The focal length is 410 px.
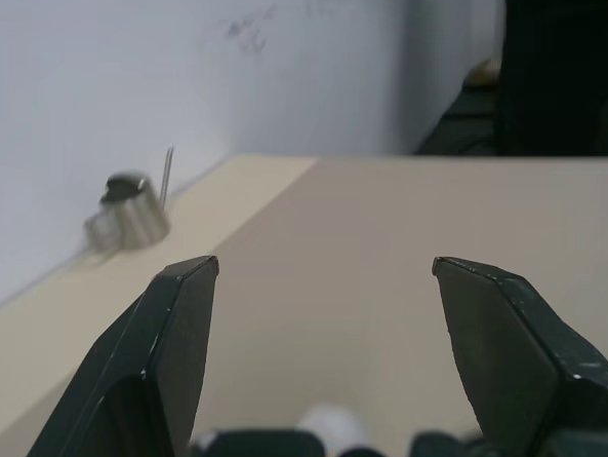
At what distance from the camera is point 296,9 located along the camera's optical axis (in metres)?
1.020

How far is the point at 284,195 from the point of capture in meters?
0.628

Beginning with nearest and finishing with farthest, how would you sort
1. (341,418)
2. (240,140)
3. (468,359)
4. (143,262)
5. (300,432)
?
(300,432), (468,359), (341,418), (143,262), (240,140)

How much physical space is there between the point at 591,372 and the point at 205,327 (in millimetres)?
69

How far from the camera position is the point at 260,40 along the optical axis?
90.1 cm

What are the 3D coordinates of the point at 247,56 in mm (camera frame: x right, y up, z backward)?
(-121, 364, -867)

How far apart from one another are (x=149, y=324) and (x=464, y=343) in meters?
0.065

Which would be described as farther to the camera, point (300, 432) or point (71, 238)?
point (71, 238)

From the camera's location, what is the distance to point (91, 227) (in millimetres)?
576

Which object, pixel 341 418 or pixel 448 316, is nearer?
pixel 448 316

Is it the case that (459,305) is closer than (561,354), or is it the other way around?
(561,354)

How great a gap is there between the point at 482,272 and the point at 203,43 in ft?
2.623

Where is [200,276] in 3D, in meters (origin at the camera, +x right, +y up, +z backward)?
(-0.022, -0.010, -0.085)

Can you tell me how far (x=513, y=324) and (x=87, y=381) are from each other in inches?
2.74

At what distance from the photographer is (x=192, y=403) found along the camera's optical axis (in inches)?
2.87

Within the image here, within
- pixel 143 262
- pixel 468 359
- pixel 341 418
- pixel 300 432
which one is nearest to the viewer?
pixel 300 432

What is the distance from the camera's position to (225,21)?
2.644 feet

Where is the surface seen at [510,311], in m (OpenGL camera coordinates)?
(0.036, -0.015, -0.071)

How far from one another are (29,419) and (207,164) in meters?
0.546

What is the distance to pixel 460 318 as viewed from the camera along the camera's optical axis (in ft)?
0.298

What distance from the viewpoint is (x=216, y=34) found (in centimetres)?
78.9

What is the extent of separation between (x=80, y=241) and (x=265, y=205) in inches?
10.79

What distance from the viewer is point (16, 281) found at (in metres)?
0.515
